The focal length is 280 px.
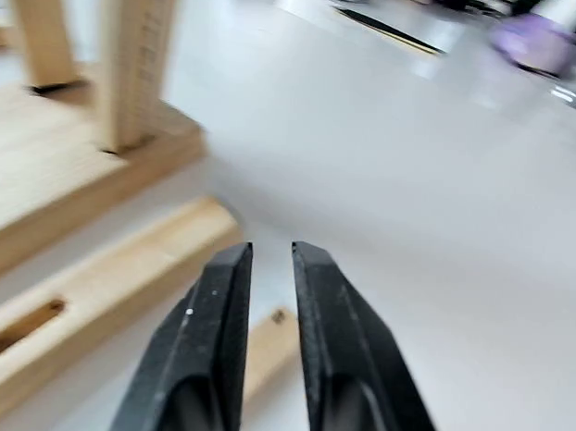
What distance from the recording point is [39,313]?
0.395 ft

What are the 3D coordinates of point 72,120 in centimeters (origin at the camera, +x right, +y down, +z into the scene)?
(-14.8, -6.5, 19.4)

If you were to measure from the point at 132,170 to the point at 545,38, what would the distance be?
698 mm

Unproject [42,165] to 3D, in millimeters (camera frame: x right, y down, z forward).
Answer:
(-146, -30, 166)

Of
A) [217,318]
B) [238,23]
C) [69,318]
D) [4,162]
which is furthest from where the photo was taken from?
[238,23]

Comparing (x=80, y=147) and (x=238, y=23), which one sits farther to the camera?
(x=238, y=23)

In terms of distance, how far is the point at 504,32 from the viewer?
0.570m

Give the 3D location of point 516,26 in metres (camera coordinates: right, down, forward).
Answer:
(0.433, -0.358, 0.557)

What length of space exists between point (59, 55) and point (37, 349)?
20.4cm

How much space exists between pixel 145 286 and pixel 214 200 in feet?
0.214

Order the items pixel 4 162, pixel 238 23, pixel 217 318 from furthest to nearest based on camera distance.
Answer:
pixel 238 23 > pixel 4 162 > pixel 217 318

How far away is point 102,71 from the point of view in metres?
0.147

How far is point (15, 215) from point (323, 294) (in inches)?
6.65

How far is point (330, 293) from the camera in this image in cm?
6.8

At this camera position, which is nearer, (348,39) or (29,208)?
(29,208)

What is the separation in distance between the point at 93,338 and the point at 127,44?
5.48 inches

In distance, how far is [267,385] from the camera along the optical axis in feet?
0.425

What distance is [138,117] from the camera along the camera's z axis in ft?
0.570

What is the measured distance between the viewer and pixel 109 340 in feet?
0.431

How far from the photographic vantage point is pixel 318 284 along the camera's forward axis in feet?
0.230

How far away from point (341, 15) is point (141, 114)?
0.523 metres

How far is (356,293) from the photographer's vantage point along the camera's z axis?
0.070 meters

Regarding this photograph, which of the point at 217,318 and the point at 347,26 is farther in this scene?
the point at 347,26
